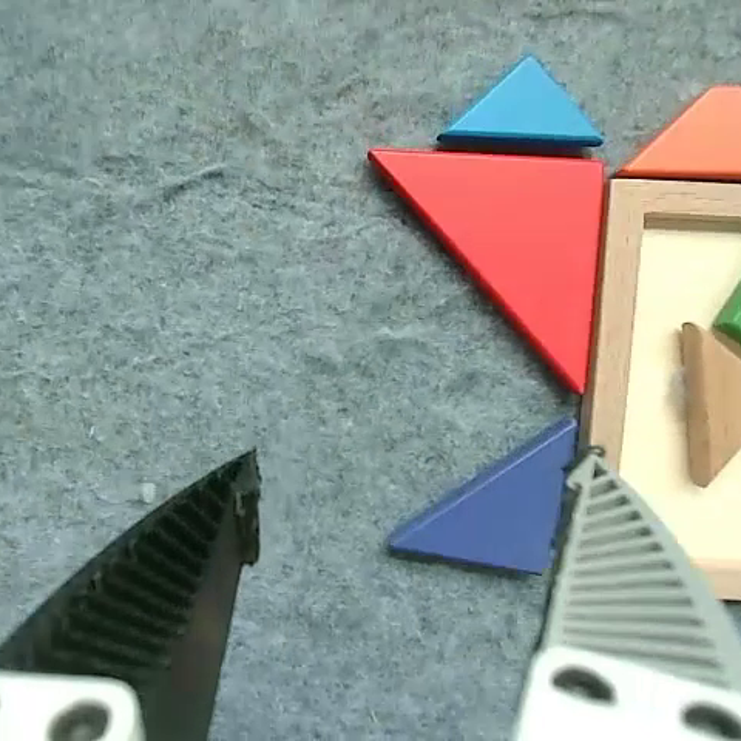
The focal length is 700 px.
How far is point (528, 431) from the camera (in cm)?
21.6
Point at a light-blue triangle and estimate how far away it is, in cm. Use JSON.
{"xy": [525, 116], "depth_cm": 20.3}
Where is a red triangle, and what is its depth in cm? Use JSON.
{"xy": [511, 249], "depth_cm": 20.5}
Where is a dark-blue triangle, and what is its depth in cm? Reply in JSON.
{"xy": [496, 511], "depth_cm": 20.8}
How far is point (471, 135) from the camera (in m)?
0.206
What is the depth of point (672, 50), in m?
0.211
